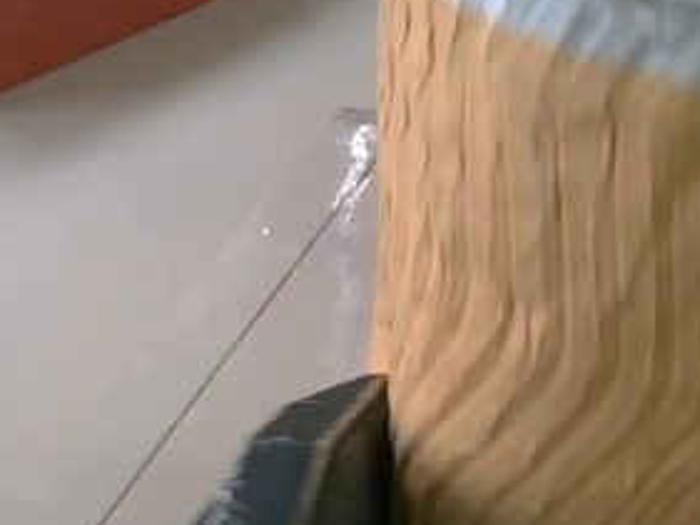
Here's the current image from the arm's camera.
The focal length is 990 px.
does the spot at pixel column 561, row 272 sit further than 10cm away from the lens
no

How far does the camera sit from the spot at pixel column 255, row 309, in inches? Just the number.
11.3

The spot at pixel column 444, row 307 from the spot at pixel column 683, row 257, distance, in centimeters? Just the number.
1.9

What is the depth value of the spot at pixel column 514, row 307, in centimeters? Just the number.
7.0

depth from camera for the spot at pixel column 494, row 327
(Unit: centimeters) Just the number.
7.2

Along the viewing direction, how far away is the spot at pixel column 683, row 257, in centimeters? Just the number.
6.4

